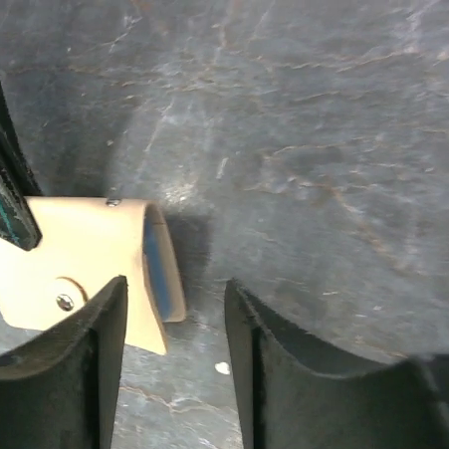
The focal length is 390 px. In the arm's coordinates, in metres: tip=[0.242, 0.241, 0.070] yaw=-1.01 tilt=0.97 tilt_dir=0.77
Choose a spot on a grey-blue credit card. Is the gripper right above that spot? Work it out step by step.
Grey-blue credit card: at (153, 261)
Where the gripper would land: (206, 279)
Gap right in the picture ≈ -0.017 m
Gap up in the picture ≈ 0.010 m
Picture right, in the arm's axes = (cos(yaw), sin(yaw)) = (cos(-1.01), sin(-1.01)) = (0.532, -0.847)
Picture up, in the arm's axes = (-sin(yaw), cos(yaw)) = (0.847, 0.532)
Move = gap right * picture right + gap up * picture up = -0.017 * (0.532, -0.847) + 0.010 * (0.847, 0.532) = (-0.001, 0.020) m
New position = tip + move = (0.242, 0.241) + (-0.001, 0.020) = (0.241, 0.261) m
Length of the move = sqrt((-0.001)^2 + 0.020^2) = 0.02002 m
Lined up (within 0.02 m)? 0.02002 >= 0.02, so no
